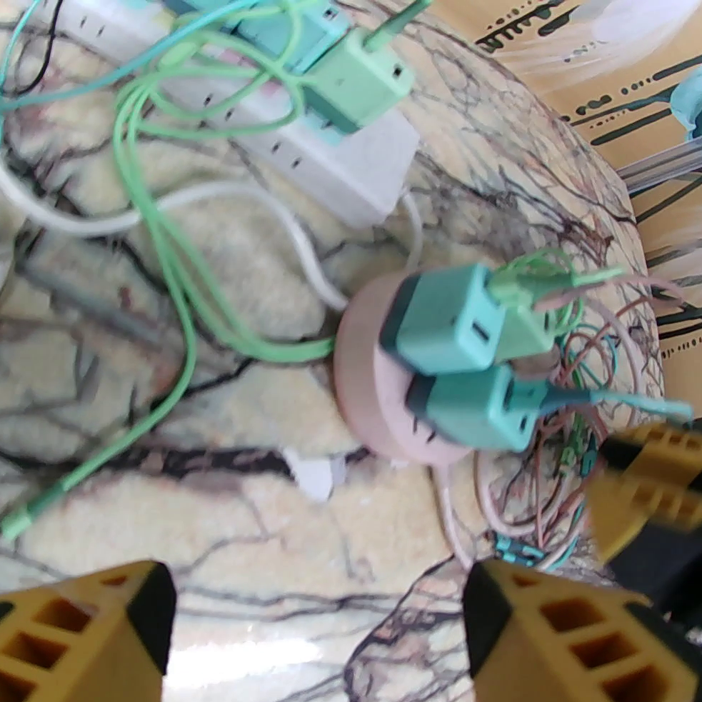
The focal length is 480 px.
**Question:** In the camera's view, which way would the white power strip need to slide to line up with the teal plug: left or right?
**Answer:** right

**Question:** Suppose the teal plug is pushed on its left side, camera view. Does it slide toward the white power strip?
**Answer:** no

